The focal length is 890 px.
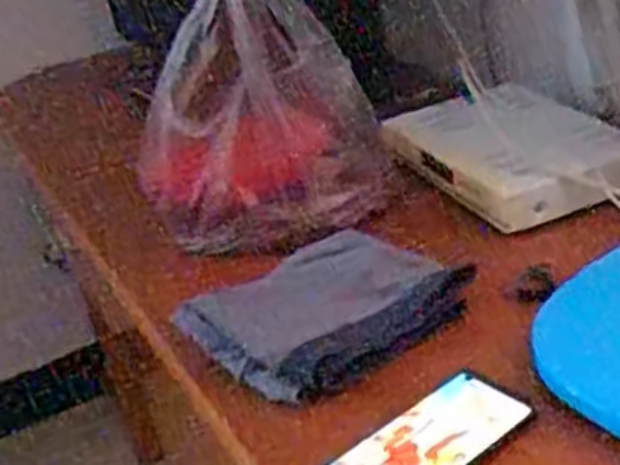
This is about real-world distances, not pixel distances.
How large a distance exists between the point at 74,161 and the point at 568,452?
521 millimetres

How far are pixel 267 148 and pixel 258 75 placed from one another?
2.73 inches

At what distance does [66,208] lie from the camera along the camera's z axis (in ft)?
2.89

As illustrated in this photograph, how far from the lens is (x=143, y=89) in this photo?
829mm

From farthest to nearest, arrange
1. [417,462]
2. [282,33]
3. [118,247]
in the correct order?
[118,247] → [282,33] → [417,462]

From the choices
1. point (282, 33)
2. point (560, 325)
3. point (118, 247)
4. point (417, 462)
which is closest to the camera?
point (417, 462)

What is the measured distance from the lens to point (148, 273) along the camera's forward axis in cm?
90.2

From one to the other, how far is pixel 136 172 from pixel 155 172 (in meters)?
0.02

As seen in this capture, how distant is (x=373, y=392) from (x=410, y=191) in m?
0.25

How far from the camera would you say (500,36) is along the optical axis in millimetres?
1010

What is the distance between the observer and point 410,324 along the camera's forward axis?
2.329 feet

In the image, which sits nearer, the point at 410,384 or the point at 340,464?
the point at 340,464

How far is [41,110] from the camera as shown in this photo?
81.7 cm

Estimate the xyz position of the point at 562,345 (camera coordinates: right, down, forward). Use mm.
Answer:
(185, 84, 641)

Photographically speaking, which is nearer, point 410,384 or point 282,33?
point 410,384

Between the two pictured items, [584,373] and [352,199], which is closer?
[584,373]

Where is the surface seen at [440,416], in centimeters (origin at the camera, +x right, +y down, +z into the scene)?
(8.8, 12.4, 59.9)

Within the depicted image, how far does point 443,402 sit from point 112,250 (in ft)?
1.33

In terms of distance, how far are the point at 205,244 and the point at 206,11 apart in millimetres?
229

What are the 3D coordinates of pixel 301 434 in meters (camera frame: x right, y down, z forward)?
(-0.004, 0.144, 0.653)

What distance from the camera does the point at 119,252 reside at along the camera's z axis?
2.938ft

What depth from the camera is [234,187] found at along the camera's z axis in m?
0.87

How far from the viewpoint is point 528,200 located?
82.0 centimetres
